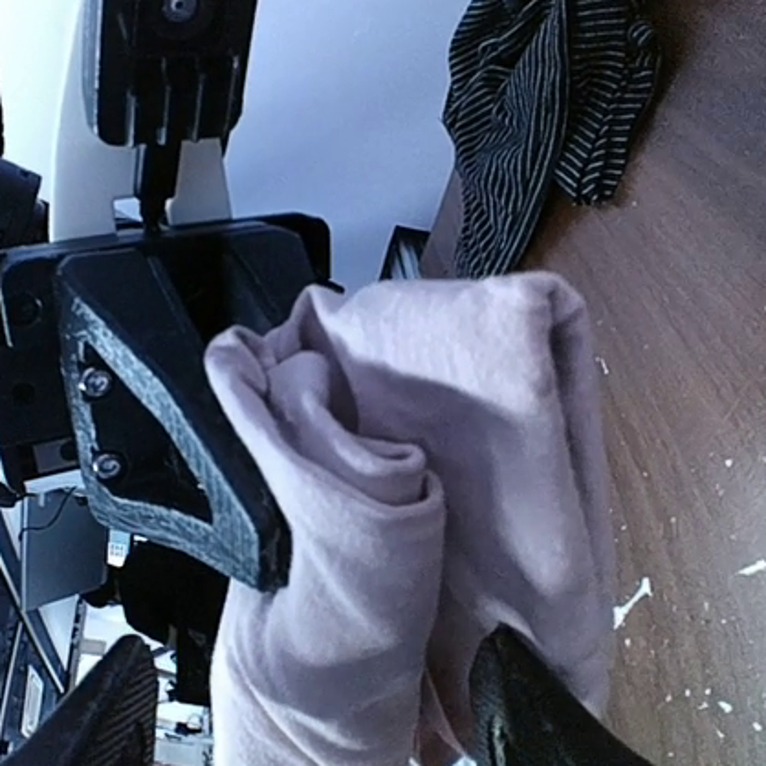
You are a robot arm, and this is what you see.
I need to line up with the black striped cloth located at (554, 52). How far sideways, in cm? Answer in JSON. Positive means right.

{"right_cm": 11.1}

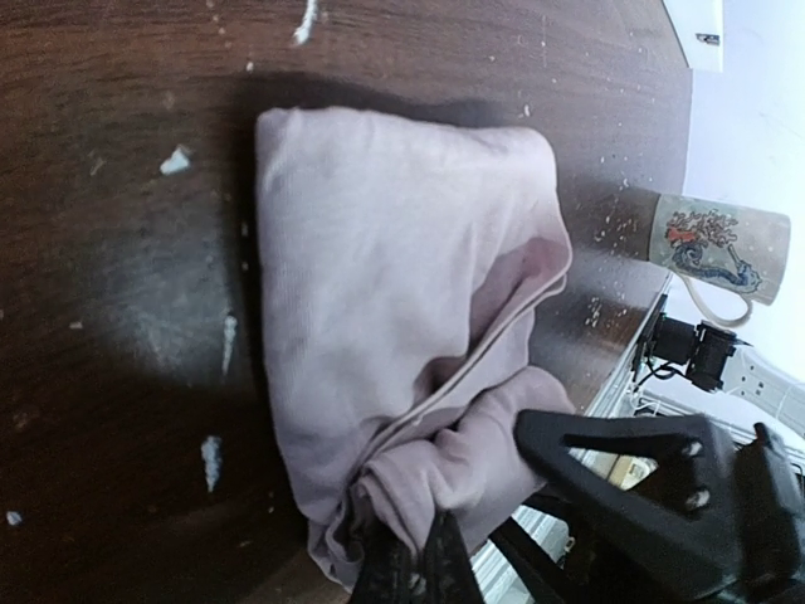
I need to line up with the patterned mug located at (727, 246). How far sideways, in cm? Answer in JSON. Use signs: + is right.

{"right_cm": 28.2}

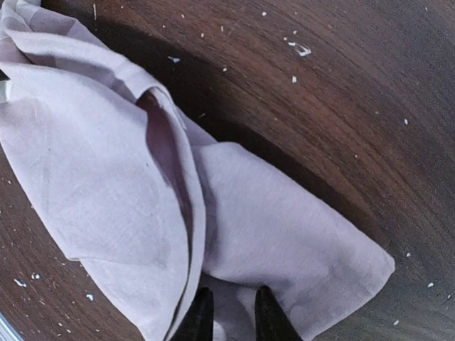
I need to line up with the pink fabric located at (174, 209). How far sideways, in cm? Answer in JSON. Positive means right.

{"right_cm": -2.2}

